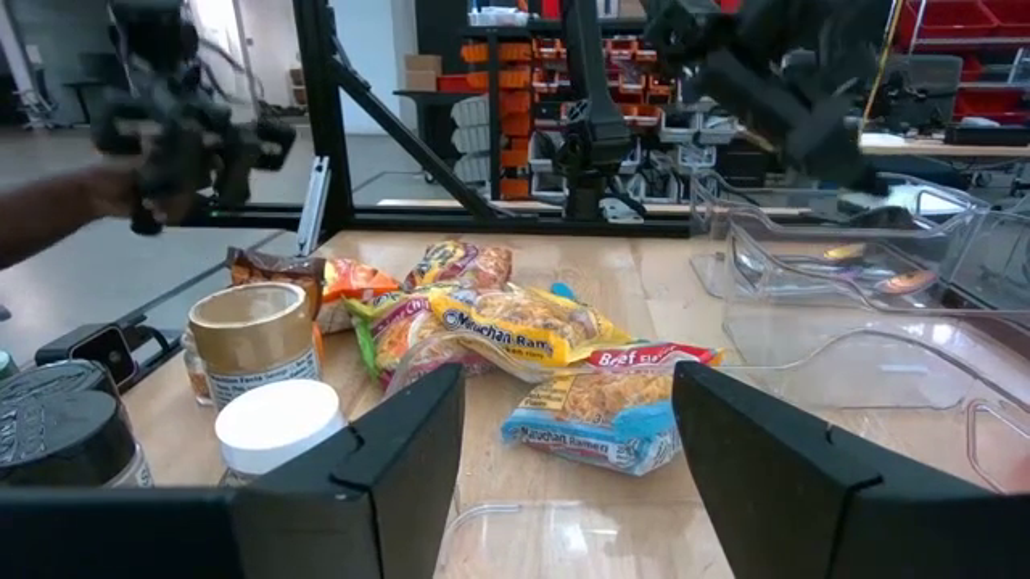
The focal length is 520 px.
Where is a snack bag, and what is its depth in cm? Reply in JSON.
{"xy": [591, 417], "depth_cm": 32.3}
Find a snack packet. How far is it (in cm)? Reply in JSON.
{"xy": [541, 327], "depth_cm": 37.6}
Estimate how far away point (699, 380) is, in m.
0.09
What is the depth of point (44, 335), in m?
1.76
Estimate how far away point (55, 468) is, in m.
0.19
